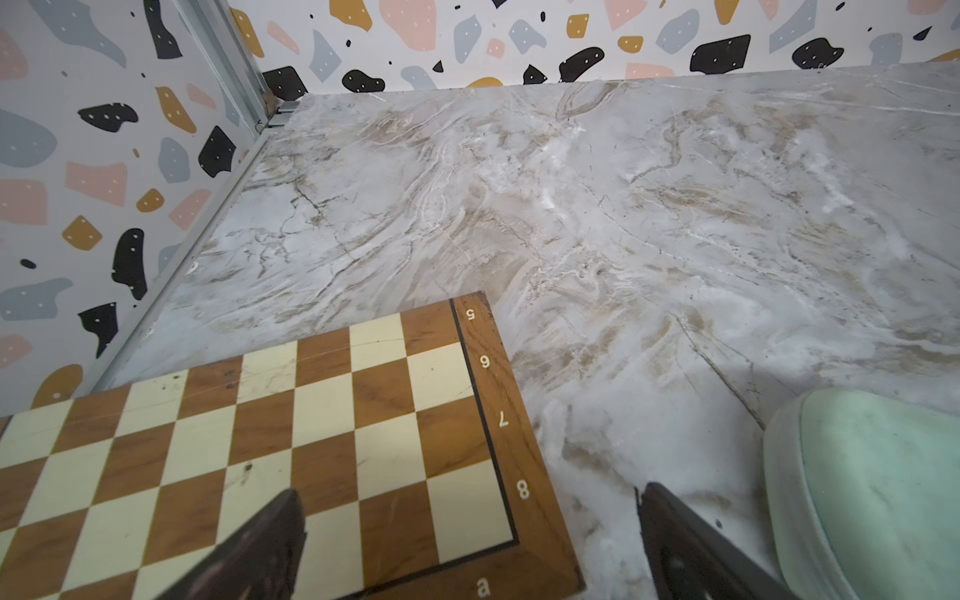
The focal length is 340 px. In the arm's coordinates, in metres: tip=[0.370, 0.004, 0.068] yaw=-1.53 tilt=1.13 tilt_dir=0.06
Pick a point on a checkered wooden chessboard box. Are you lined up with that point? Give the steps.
Checkered wooden chessboard box: pixel (259, 441)
Spot straight below the gripper: (479, 520)
Gap right in the picture ≈ -0.090 m
Gap up in the picture ≈ 0.028 m
Picture right, in the arm's axes = (cos(yaw), sin(yaw)) = (cos(-1.53), sin(-1.53)) = (0.041, -0.999)
Picture up, in the arm's axes = (-sin(yaw), cos(yaw)) = (0.999, 0.041)
Move = gap right × picture right + gap up × picture up = -0.090 × (0.041, -0.999) + 0.028 × (0.999, 0.041) = (0.024, 0.091) m
Goal = tip + move = (0.370, 0.004) + (0.024, 0.091) = (0.394, 0.095) m
Length of the move = √(0.024² + 0.091²) = 0.094 m
Lined up (within 0.02 m)? 0.094 ≥ 0.02, so no
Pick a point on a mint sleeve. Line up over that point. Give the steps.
Mint sleeve: pixel (872, 494)
Spot straight below the gripper: (479, 520)
Gap right in the picture ≈ 0.127 m
Gap up in the picture ≈ 0.005 m
Picture right, in the arm's axes = (cos(yaw), sin(yaw)) = (cos(-1.53), sin(-1.53)) = (0.041, -0.999)
Picture up, in the arm's axes = (-sin(yaw), cos(yaw)) = (0.999, 0.041)
Move = gap right × picture right + gap up × picture up = 0.127 × (0.041, -0.999) + 0.005 × (0.999, 0.041) = (0.010, -0.127) m
Goal = tip + move = (0.370, 0.004) + (0.010, -0.127) = (0.380, -0.123) m
Length of the move = √(0.010² + (-0.127)²) = 0.127 m
Lined up before moving (within 0.02 m)? 0.127 ≥ 0.02, so no
